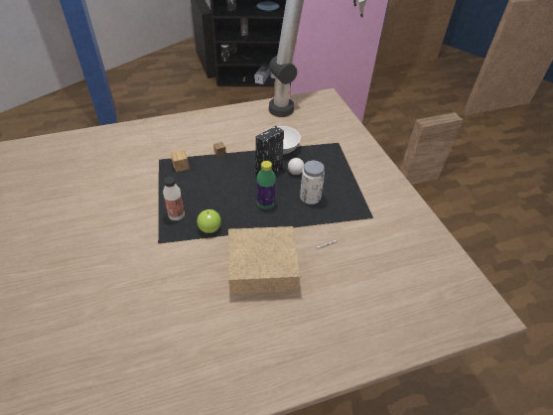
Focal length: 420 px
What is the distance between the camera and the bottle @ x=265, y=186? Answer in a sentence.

The depth is 1.3 m.

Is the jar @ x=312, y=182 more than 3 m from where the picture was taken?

no

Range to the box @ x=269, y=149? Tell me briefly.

1.3 m, roughly.

